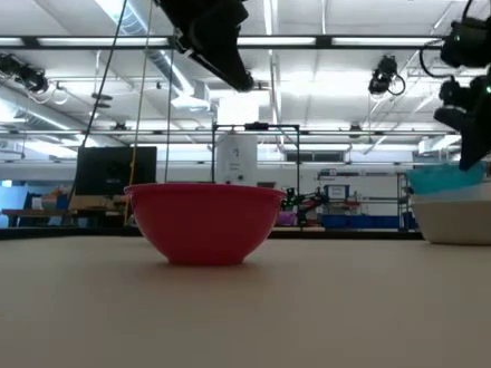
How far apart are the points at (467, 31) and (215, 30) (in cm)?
40.5
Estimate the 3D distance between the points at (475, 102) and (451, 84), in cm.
4.7
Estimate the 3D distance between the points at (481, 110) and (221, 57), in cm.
39.3
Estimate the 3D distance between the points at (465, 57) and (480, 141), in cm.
13.2
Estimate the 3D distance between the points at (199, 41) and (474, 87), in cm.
42.7
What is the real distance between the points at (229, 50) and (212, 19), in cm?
7.4
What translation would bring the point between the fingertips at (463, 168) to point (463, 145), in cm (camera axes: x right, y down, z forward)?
-1.0, -3.7, -2.0
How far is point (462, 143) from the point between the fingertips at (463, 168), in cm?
4.7
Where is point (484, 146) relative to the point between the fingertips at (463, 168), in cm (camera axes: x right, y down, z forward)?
0.9, -3.3, -4.8
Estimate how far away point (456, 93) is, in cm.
58.0
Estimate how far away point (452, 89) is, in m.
0.578
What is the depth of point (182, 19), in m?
0.425
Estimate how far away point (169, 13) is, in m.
0.427
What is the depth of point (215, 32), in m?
0.375
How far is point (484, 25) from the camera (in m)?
0.557
